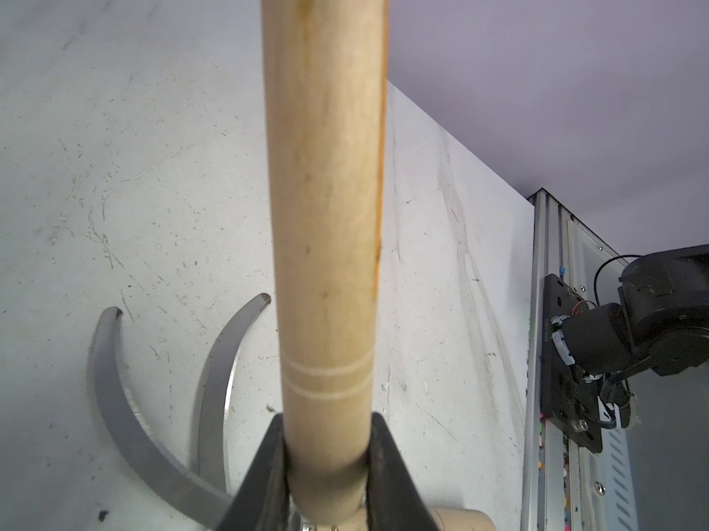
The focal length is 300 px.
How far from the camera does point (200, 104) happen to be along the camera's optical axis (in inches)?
11.04

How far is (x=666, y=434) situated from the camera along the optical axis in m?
0.41

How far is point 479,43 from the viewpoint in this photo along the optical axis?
48.2 cm

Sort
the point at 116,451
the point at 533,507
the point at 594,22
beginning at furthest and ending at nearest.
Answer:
the point at 594,22 → the point at 533,507 → the point at 116,451

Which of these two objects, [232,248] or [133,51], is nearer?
[232,248]

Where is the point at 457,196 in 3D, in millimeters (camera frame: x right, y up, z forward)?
(142, 92, 433)

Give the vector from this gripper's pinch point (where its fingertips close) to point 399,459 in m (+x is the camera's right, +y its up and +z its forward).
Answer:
(0.018, 0.004, -0.020)

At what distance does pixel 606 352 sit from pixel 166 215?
439mm

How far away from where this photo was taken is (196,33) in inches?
12.80

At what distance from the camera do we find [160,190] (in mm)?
222

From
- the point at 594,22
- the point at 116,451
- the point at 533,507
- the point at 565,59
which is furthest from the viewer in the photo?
the point at 565,59

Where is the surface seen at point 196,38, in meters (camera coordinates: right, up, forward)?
(-0.179, 0.241, 0.321)

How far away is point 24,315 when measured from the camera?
0.498 feet

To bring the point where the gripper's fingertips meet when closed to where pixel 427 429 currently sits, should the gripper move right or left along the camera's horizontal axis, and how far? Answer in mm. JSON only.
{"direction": "right", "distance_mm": 64}

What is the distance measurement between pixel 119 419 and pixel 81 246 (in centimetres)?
10.6

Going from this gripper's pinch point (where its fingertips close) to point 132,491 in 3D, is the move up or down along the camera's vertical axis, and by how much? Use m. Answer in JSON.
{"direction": "down", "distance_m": 0.059}

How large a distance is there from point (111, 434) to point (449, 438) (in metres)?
0.23

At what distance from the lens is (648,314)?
302 mm

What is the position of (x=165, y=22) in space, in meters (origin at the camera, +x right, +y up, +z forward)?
(-0.207, 0.250, 0.308)

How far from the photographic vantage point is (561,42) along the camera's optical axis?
454 mm

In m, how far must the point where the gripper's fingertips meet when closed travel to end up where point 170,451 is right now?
0.12

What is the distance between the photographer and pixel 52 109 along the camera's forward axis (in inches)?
8.18

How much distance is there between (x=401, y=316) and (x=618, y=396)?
0.31 meters

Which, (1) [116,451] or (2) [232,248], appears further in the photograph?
(2) [232,248]

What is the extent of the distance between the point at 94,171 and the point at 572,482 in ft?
1.57

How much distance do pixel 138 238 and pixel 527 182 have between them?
2.093 feet
